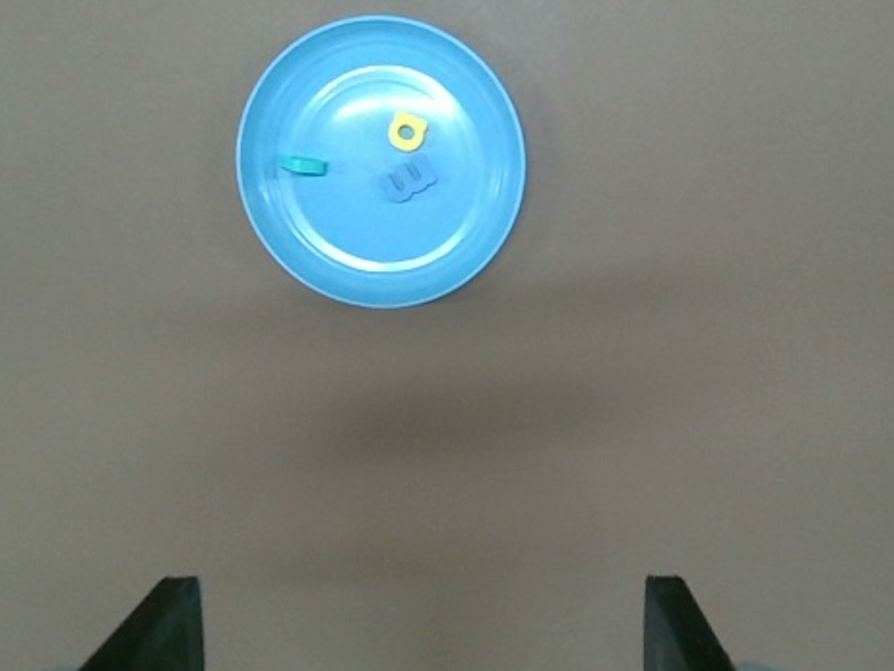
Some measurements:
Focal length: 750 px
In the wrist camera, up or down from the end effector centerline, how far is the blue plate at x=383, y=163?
I'd say 132 mm up.
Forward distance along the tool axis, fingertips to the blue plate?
380 mm in the pointing direction.
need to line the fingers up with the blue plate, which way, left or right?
Left, I think.
